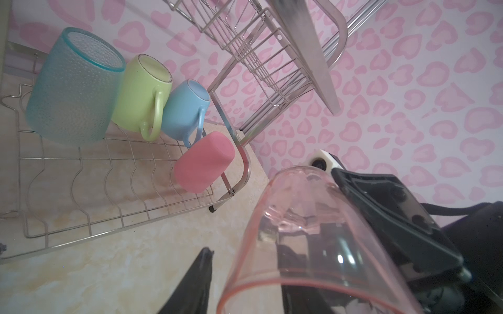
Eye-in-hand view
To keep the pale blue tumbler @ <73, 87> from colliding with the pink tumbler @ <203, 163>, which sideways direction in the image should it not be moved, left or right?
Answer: right
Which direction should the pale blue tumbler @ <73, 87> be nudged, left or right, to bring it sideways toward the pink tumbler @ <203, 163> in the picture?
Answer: right
